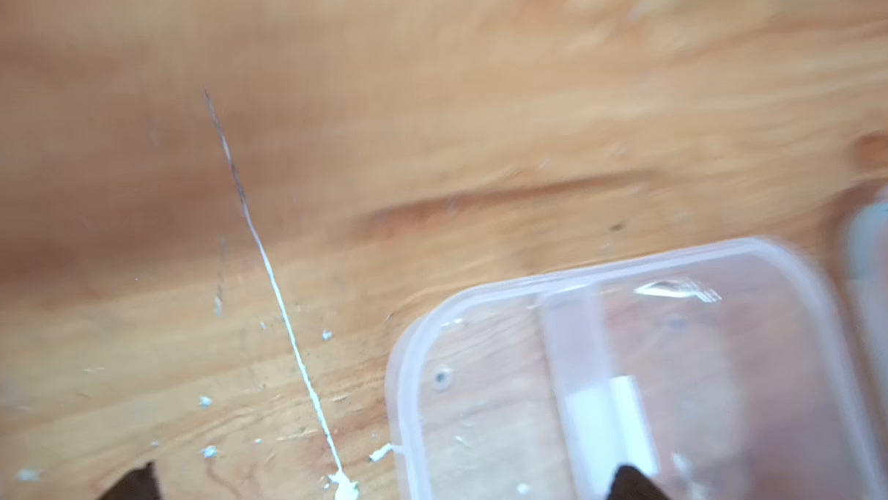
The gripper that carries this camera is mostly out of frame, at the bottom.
The left-right offset of the divided lunch box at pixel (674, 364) with respect to the end effector is 0.154 m to the right.
The divided lunch box lies ahead of the gripper tips, along the gripper axis, by 0.134 m.
